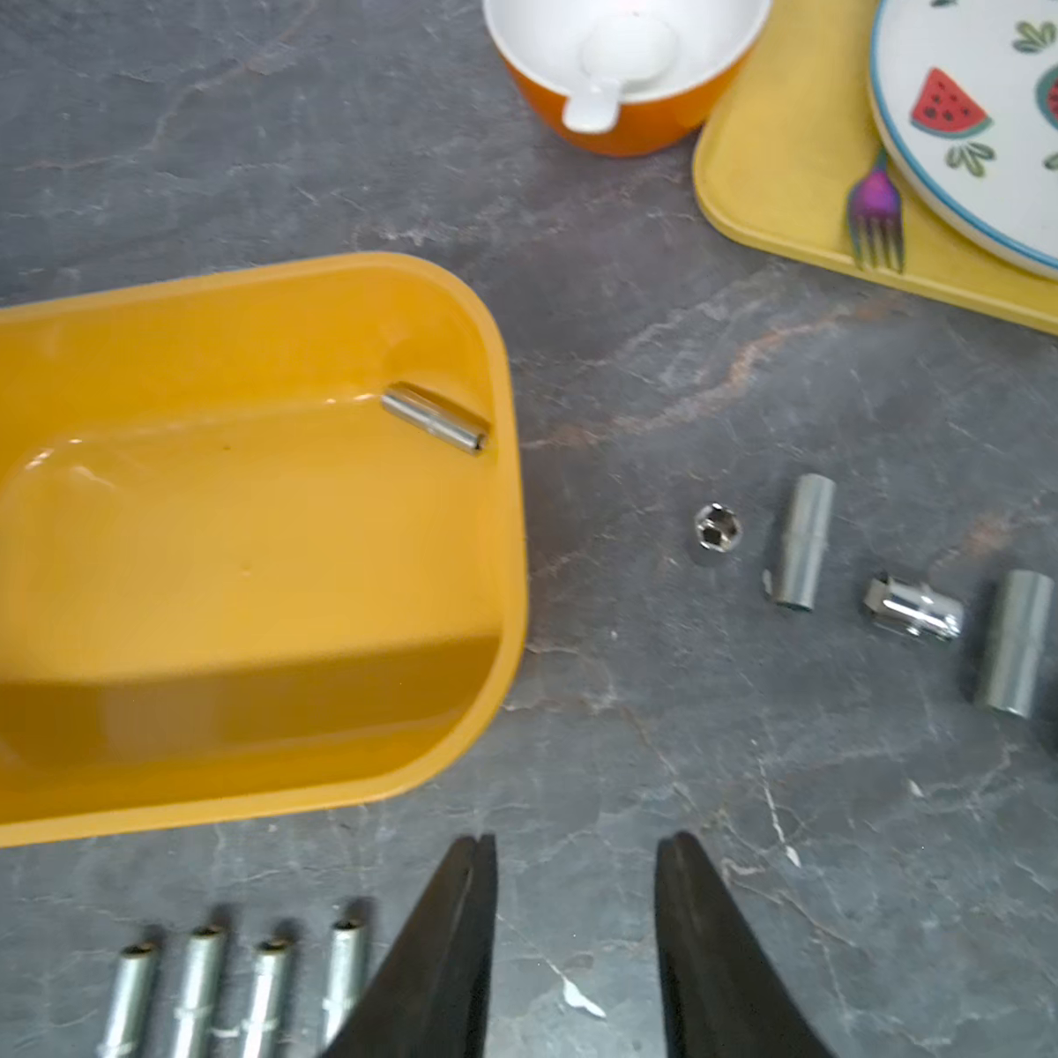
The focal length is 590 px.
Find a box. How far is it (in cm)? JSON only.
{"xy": [256, 565], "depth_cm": 24.3}
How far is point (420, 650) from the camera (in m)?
0.230
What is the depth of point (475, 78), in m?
0.307
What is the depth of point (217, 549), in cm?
24.6
